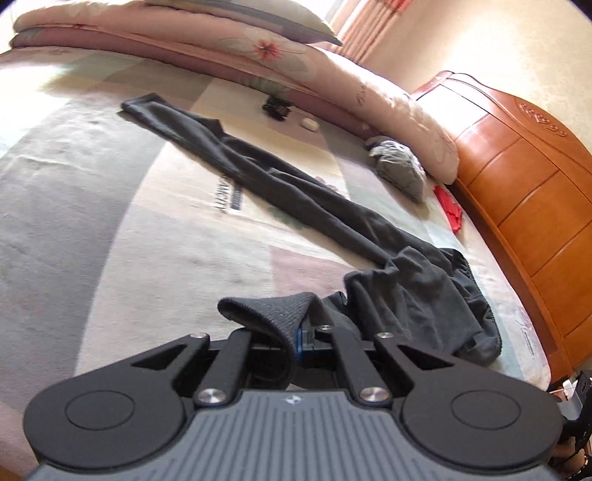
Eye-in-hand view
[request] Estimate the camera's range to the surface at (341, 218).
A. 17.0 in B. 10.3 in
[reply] A.
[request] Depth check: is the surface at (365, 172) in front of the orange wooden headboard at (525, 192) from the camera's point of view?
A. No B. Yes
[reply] B.
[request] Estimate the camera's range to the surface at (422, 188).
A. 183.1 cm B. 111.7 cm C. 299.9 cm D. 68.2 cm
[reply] D.
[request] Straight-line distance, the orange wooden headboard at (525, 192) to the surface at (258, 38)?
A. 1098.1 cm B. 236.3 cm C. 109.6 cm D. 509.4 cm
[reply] C.
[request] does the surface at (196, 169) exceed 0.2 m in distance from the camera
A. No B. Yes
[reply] B.
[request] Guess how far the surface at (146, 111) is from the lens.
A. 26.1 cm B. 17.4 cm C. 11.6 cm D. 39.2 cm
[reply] D.
